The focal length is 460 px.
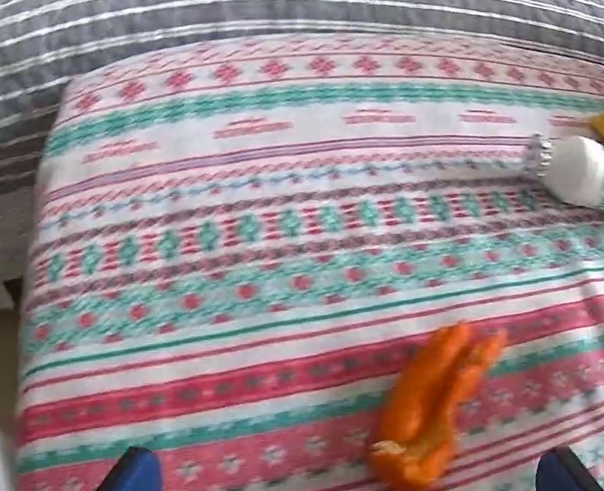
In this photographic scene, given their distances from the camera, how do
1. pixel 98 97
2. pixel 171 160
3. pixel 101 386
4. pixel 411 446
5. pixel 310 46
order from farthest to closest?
pixel 310 46 > pixel 98 97 > pixel 171 160 > pixel 101 386 > pixel 411 446

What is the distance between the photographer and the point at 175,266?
0.184m

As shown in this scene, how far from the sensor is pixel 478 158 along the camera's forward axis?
0.235m

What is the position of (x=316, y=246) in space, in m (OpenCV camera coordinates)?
(0.006, 0.000, 0.192)

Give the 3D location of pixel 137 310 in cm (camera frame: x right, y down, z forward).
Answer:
(-6.5, 2.4, 17.1)

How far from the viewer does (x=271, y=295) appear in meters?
0.177

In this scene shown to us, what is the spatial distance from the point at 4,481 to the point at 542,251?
257mm

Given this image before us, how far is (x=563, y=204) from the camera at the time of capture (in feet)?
0.722

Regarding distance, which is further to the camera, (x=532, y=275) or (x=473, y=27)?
(x=473, y=27)

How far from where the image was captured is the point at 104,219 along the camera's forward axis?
19.9 centimetres

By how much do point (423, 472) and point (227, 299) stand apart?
0.316 feet

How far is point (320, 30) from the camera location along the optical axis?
30.4cm

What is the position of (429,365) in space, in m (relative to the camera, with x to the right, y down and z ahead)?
(0.042, 0.039, 0.146)

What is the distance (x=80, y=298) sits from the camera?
17.3 centimetres

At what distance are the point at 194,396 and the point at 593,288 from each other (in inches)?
7.23

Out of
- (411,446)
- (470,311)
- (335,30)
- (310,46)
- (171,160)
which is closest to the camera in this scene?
(411,446)

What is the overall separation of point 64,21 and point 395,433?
1.079ft

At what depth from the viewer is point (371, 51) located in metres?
0.276

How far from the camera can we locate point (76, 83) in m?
0.262

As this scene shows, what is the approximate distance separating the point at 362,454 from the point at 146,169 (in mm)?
164

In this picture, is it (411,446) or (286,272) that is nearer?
(411,446)

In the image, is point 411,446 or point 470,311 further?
point 470,311
